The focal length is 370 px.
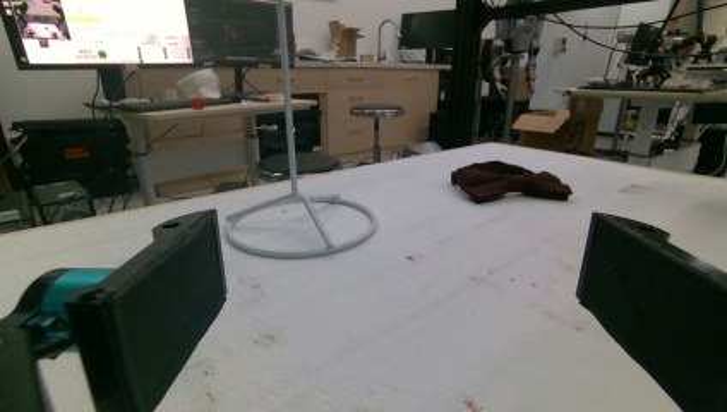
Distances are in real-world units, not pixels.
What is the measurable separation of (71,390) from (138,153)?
168.8 cm

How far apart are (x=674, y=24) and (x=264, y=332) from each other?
2.246 metres

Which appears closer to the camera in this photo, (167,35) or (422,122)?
(167,35)

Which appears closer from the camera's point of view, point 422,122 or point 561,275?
point 561,275

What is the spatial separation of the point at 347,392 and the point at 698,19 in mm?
2103

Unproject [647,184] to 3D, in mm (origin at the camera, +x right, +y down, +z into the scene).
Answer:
(368, -28, 479)

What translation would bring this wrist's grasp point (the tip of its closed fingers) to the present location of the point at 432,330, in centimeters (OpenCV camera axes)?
(2.9, 6.2, 9.4)

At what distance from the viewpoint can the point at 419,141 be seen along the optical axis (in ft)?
11.817

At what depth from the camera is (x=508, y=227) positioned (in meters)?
0.345

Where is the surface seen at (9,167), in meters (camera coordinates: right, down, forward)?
(-2.028, -0.221, 2.117)

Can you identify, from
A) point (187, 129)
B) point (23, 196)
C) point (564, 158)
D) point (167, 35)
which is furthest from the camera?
point (187, 129)

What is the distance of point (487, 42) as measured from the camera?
3.425 meters

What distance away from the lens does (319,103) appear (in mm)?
2868

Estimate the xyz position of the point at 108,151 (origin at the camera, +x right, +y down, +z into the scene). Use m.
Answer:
(-1.555, -0.330, 2.254)

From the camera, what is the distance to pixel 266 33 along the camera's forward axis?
1.858 meters

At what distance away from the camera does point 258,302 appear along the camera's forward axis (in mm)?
232

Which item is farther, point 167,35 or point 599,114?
point 599,114

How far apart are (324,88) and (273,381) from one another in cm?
286.7

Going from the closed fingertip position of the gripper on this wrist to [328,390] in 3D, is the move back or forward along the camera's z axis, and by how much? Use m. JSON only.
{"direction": "forward", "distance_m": 0.055}

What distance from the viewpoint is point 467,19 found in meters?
1.437

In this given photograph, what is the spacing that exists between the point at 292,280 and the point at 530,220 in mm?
238

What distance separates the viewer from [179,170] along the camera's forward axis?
1780 millimetres

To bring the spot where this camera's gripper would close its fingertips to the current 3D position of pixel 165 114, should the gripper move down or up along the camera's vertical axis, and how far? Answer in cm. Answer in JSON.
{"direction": "up", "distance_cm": 32.5}

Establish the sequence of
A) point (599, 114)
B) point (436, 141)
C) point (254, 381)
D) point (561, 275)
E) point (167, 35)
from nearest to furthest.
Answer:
point (254, 381) → point (561, 275) → point (167, 35) → point (599, 114) → point (436, 141)

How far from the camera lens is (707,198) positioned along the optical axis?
43.2 cm

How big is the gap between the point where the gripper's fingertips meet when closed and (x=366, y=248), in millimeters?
192

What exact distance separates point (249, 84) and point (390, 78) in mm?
1453
